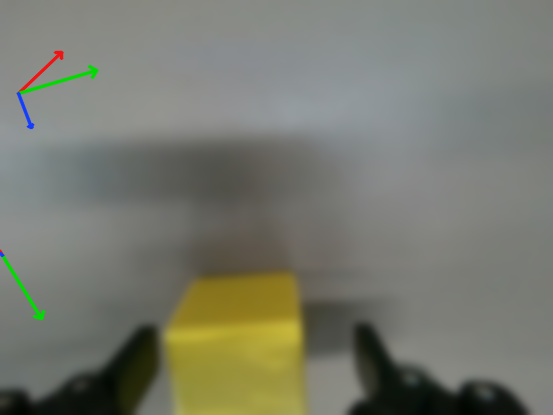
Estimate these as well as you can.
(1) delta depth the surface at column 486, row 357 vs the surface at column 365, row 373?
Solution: 4.1 cm
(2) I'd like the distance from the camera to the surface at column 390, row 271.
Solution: 16.3 cm
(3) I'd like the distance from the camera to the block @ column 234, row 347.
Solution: 11.8 cm
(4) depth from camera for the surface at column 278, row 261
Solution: 16.1 cm
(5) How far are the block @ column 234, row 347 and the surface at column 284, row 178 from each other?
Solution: 7.4 cm
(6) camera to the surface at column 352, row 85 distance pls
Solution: 14.7 cm
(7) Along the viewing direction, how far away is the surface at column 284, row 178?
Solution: 15.4 cm
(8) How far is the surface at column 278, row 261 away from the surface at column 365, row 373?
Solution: 6.1 cm
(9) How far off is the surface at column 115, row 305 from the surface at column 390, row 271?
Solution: 13.6 cm
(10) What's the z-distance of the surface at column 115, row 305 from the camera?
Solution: 16.4 cm
